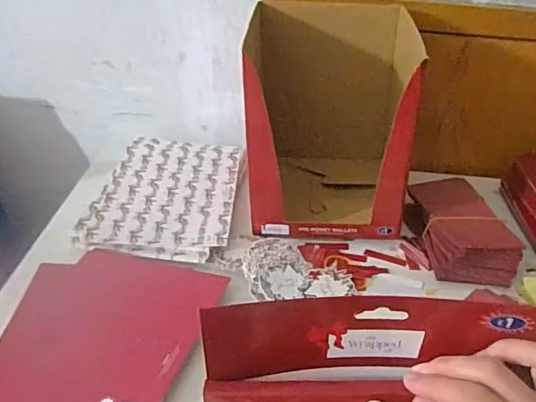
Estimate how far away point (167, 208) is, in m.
0.723
